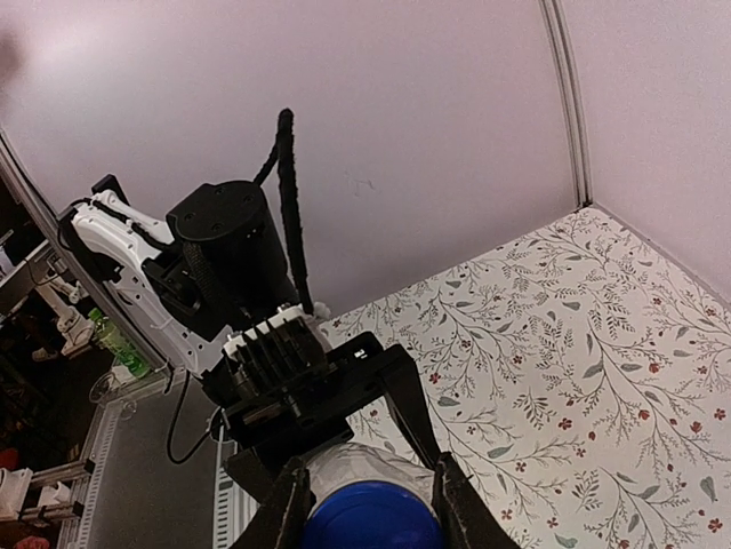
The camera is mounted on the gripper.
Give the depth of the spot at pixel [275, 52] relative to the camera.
21.4 in.
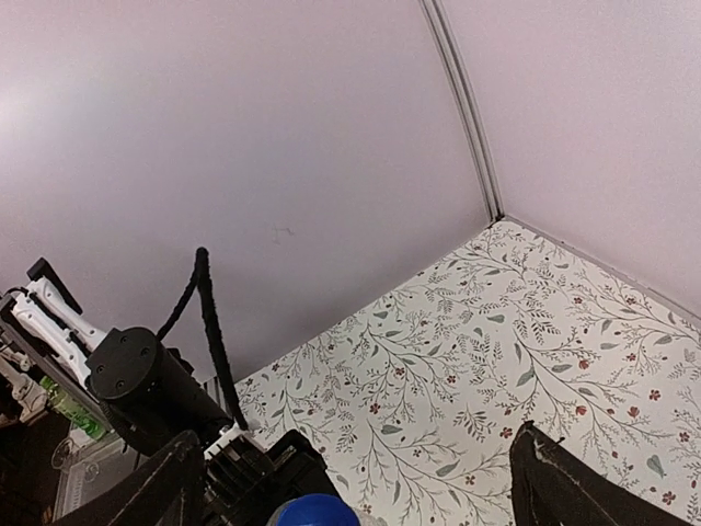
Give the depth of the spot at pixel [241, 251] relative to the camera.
26.7 in.
